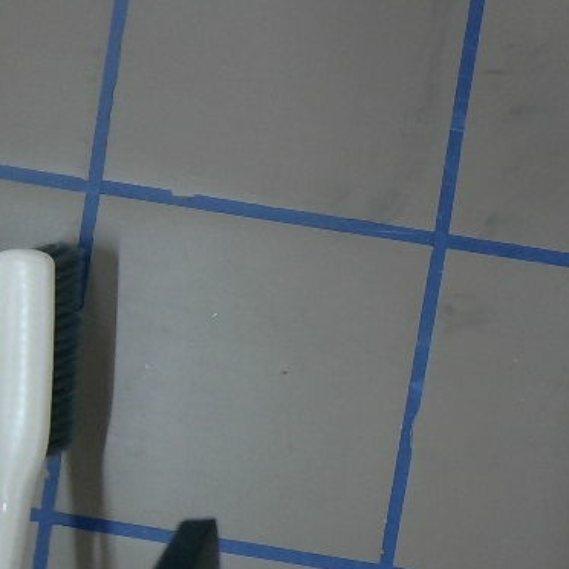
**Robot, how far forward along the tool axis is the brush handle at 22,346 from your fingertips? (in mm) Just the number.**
285

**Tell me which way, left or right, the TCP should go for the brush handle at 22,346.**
left

